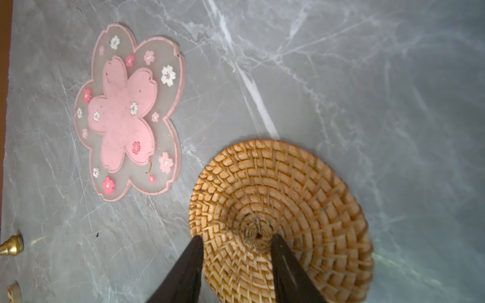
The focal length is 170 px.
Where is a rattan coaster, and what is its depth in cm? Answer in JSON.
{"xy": [301, 188], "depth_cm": 9.2}
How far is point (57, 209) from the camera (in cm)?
21.7
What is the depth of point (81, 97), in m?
0.186
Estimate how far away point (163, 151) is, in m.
0.139
